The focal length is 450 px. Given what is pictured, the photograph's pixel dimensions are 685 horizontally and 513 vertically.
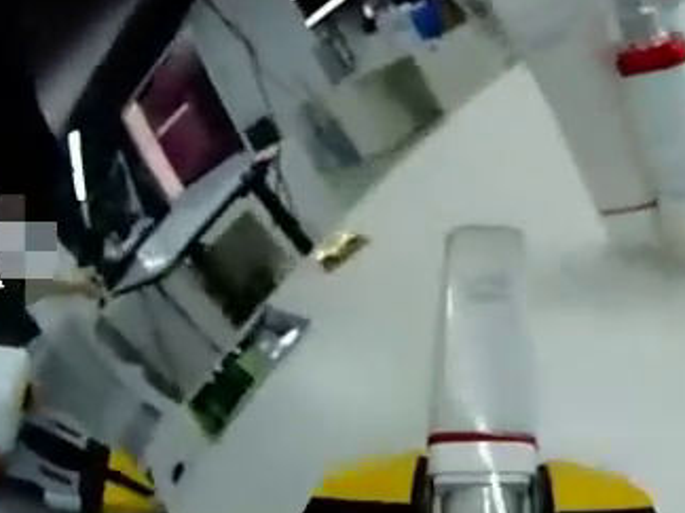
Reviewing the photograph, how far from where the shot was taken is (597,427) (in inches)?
6.80

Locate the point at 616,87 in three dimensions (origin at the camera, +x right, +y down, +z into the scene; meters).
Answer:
(0.133, -0.089, 0.184)

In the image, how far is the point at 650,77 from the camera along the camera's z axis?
153 millimetres

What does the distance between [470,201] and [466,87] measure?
2417mm

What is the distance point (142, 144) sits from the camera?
0.845m

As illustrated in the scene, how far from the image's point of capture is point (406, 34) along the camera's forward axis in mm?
2798

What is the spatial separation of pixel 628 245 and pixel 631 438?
5.28 inches

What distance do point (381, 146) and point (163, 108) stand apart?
9.744 ft

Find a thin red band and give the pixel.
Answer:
(483, 438)

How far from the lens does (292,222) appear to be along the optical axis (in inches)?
35.72

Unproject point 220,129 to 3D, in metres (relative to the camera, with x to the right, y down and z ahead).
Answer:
(-0.205, -0.196, 0.686)

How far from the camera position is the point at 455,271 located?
0.466ft

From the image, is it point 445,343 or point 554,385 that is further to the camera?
point 554,385

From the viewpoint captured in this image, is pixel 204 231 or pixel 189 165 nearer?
pixel 204 231

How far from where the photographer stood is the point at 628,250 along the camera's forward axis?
0.241m

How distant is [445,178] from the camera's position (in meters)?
0.530

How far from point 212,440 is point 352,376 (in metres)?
0.170

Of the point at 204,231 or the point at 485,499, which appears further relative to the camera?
the point at 204,231
